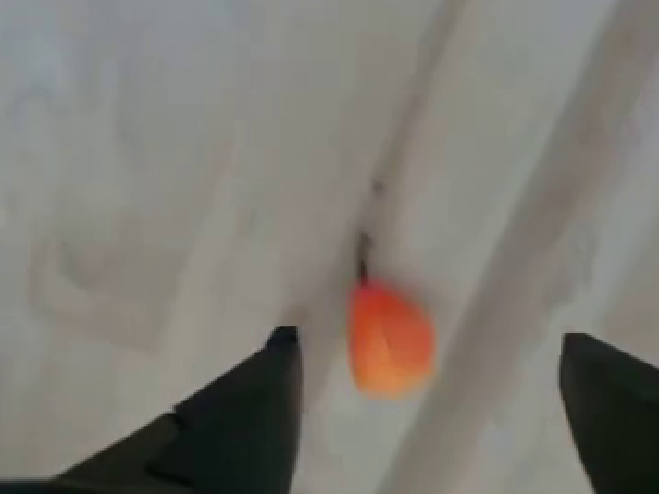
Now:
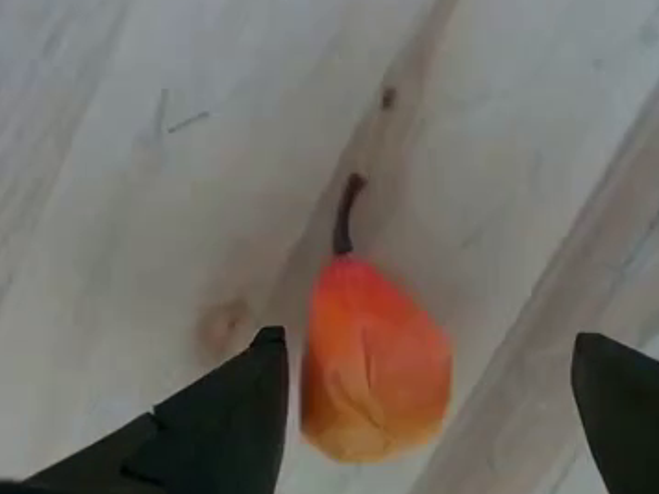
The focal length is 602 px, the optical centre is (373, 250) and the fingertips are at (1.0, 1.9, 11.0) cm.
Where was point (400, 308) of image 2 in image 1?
[397, 307]
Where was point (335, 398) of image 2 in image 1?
[371, 362]
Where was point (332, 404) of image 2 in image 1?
[369, 365]
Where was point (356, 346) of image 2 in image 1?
[379, 332]
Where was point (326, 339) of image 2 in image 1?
[362, 330]
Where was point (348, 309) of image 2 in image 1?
[372, 313]
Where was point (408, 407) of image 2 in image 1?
[411, 361]
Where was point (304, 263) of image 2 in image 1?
[338, 283]
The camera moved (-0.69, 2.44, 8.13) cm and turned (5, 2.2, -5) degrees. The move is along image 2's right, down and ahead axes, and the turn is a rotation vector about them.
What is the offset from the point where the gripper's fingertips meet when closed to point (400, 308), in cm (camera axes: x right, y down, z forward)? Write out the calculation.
Match in image 1: (397, 307)
Lens distortion: small
Corrected for the turn = (397, 307) rotated by (-5, -2.2, 5) degrees = (367, 361)
Shift in y = 361 - 308 = 53 px
Pixels from centre = 361 - 250 = 111 px
Depth = (focal length * move down - pixels from centre * move ahead) / shift = (602 * 2.44 - 111 * 8.13) / 53 = (1468.88 - 902.43) / 53 = 566.45 / 53 = 10.7 cm
Right of the camera = (x - centre x) * depth / focal length = (400 - 373) * 10.7 / 602 = 0.5 cm
Down from the camera = (y - centre y) * depth / focal length = (308 - 250) * 10.7 / 602 = 1.0 cm
Offset = (right, down, depth) - fingertips = (0.5, 1.0, 10.7) - (1.0, 1.9, 11.0) = (-0.5, -0.9, -0.3) cm
Is that point where the fingertips would close? yes
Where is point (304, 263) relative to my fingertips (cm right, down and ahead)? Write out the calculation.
Match in image 1: (338, 283)
Lens distortion: small
Corrected for the turn = (338, 283) rotated by (-5, -2.2, 5) degrees = (309, 332)
Shift in y = 332 - 263 = 69 px
Pixels from centre = 332 - 250 = 82 px
Depth = (focal length * move down - pixels from centre * move ahead) / shift = (602 * 2.44 - 82 * 8.13) / 69 = (1468.88 - 666.66) / 69 = 802.22 / 69 = 11.6 cm
Right of the camera = (x - centre x) * depth / focal length = (304 - 373) * 11.6 / 602 = -1.3 cm
Down from the camera = (y - centre y) * depth / focal length = (263 - 250) * 11.6 / 602 = 0.3 cm
Offset = (right, down, depth) - fingertips = (-1.3, 0.3, 11.6) - (1.0, 1.9, 11.0) = (-2.3, -1.6, 0.6) cm
Is that point where the fingertips would close? maybe
